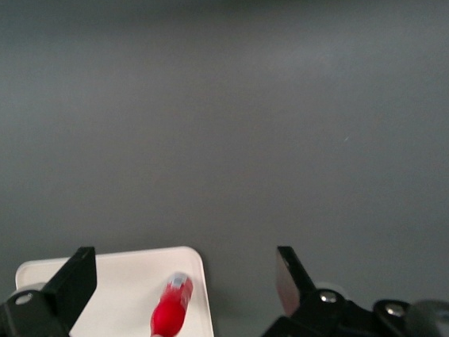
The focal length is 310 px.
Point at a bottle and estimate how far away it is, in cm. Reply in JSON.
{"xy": [170, 310], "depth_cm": 47.8}
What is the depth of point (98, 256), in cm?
59.3
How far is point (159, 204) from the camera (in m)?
0.575
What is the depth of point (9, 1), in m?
0.578
